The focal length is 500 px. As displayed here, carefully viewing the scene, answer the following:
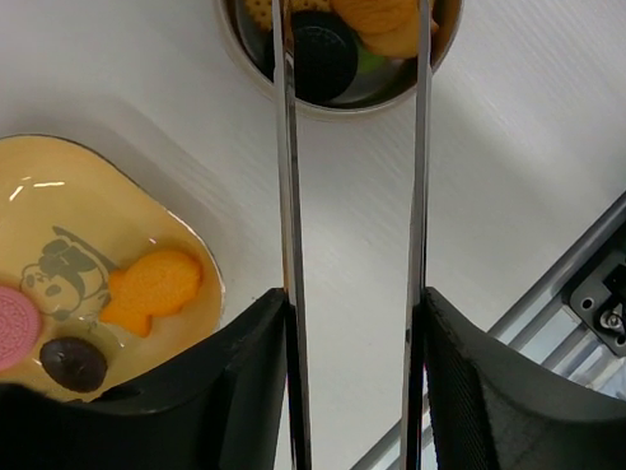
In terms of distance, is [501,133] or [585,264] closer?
[501,133]

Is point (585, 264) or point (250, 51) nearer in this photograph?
point (250, 51)

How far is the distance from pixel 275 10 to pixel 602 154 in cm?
21.8

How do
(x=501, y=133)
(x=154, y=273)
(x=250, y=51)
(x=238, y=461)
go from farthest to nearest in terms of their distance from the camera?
(x=501, y=133)
(x=154, y=273)
(x=250, y=51)
(x=238, y=461)

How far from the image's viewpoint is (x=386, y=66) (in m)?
0.26

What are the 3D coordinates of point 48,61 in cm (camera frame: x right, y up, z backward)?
(-13.4, 8.8, -26.1)

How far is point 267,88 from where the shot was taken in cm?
23.0

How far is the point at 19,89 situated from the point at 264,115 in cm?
12.4

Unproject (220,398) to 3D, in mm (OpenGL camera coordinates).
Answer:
(-15, -26, -80)

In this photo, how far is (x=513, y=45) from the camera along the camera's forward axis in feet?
0.92

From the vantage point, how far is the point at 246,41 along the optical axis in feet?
0.82

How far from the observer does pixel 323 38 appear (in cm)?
23.8

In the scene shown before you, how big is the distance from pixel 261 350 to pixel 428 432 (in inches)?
10.30

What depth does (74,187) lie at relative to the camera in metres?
0.27

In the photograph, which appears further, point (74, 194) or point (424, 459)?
point (424, 459)

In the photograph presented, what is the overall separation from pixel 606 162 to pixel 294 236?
203mm

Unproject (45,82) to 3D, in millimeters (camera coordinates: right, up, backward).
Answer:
(-137, 78, -263)

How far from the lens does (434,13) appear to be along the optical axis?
0.24 meters

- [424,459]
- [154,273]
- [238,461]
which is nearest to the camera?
[238,461]

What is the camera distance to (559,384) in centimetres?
7.7

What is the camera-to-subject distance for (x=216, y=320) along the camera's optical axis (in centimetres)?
26.2

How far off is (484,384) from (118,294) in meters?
0.24

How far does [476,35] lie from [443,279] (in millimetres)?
146
